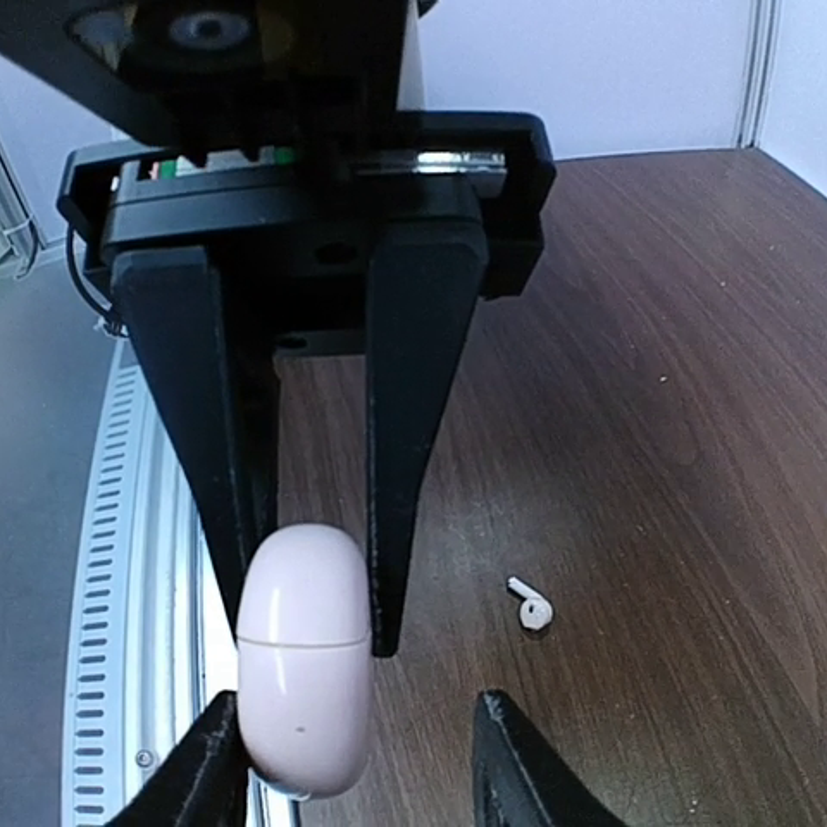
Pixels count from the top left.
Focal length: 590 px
Q: How far to the side of the end effector does the white stemmed earbud at pixel column 538, row 612 lie?
(a) 93mm left
(b) 93mm right
A: b
Q: how far forward along the gripper's axis is the white stemmed earbud at pixel column 538, row 612 relative to the finger tips
(a) 152mm
(b) 81mm
A: a
